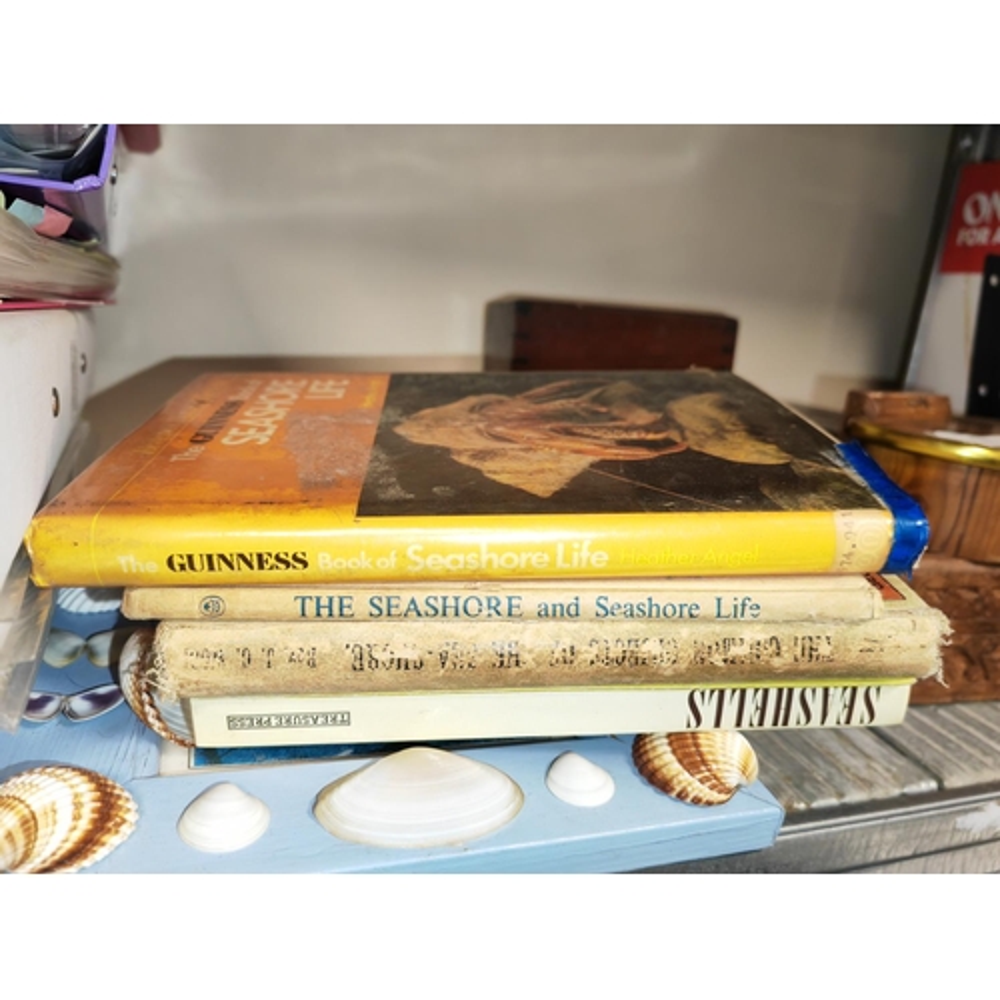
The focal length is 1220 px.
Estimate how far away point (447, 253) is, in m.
0.51
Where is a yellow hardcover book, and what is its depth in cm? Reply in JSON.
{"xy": [475, 483], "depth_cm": 32.8}
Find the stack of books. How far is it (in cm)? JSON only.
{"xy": [499, 563], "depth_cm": 31.0}
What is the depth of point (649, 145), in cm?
50.8
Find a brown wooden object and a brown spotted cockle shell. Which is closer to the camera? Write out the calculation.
Brown wooden object: pixel (603, 337), depth ≈ 50.6 cm
Brown spotted cockle shell: pixel (697, 765), depth ≈ 33.8 cm
Comparison: 33.8 < 50.6
Answer: brown spotted cockle shell
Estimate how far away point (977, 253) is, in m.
0.50
